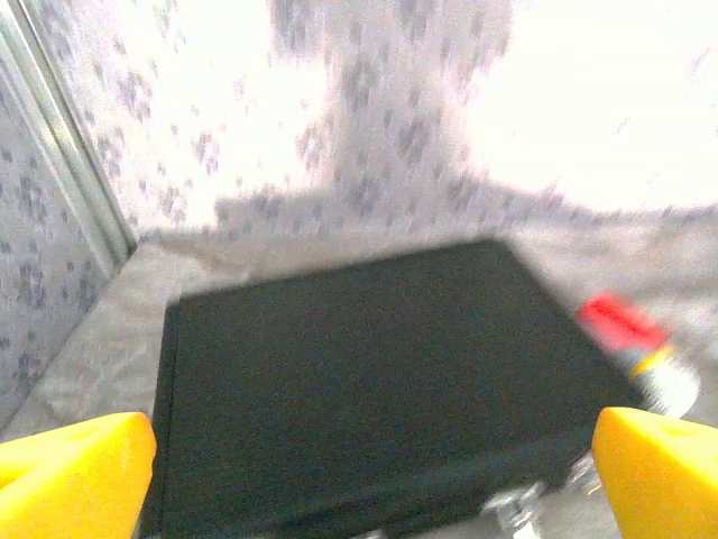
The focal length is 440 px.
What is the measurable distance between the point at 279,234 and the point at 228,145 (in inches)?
4.64

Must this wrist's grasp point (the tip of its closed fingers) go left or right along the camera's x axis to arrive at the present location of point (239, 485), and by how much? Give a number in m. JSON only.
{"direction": "left", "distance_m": 0.067}

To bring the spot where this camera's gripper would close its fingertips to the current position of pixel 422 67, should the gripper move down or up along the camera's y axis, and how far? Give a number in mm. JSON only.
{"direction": "up", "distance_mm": 239}

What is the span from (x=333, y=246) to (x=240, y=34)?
0.773 ft

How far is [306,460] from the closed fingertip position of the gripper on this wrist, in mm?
163

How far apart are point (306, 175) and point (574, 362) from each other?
35.2cm

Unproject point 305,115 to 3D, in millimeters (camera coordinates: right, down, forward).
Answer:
(-63, -166, 470)

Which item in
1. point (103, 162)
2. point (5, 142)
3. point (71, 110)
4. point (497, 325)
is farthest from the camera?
point (103, 162)

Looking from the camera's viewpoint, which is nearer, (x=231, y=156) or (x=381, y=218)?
(x=231, y=156)

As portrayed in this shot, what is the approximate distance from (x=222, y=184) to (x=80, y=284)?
0.197 metres

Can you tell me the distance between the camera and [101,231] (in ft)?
1.728

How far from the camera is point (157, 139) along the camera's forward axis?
486 millimetres

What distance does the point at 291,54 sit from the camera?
434 millimetres

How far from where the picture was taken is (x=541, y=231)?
1.692 ft

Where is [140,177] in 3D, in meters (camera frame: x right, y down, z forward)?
(-0.263, -0.108, 0.514)

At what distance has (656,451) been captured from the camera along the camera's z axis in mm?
74

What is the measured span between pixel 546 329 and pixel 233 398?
212 millimetres

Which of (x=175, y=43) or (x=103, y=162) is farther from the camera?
(x=103, y=162)

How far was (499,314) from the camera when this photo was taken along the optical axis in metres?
0.316

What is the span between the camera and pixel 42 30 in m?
0.419

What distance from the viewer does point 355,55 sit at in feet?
1.428

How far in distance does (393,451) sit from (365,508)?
0.033m

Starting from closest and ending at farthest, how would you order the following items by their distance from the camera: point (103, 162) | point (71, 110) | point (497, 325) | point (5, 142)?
1. point (497, 325)
2. point (5, 142)
3. point (71, 110)
4. point (103, 162)

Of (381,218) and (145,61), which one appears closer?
(145,61)

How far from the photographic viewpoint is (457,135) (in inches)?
19.09

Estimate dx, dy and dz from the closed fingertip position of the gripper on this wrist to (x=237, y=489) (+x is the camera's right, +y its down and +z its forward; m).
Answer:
(-0.068, 0.079, 0.135)

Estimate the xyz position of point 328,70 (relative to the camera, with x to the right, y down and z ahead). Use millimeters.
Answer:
(-37, -202, 443)
